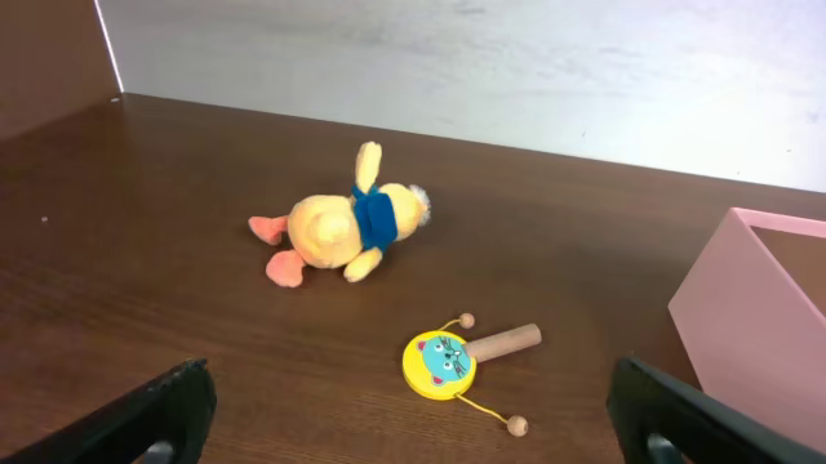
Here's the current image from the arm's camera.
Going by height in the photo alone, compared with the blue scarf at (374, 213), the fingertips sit lower.
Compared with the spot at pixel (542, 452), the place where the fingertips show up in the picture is higher.
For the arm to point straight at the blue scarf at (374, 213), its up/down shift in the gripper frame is 7cm down.
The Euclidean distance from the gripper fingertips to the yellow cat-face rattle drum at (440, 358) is 20cm.
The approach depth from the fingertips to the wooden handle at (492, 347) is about 16cm.
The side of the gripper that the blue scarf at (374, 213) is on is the left.
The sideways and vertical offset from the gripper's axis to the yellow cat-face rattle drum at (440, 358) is 2cm to the right and 13cm down.
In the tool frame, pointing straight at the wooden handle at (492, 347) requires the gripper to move down.
